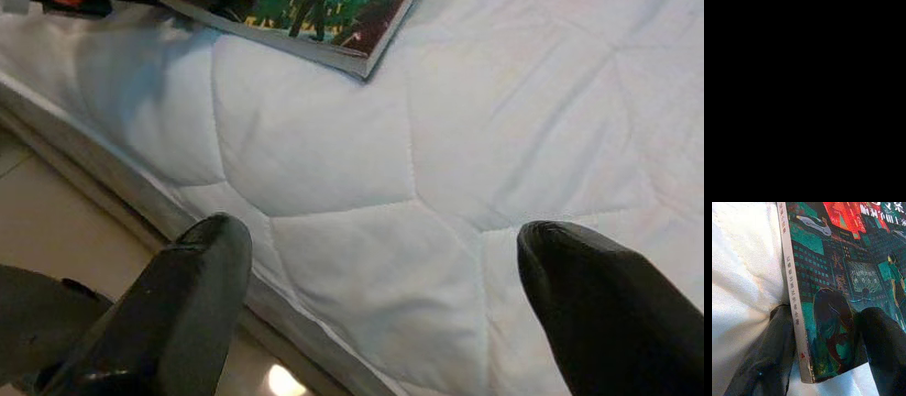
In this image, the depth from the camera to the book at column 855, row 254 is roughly 11.7 cm.
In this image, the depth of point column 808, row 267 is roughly 8.8 cm.
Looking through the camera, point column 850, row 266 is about 11.1 cm away.
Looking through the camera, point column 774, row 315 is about 8.9 cm away.
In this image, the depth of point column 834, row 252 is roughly 10.5 cm.
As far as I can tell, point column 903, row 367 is 5.6 cm from the camera.
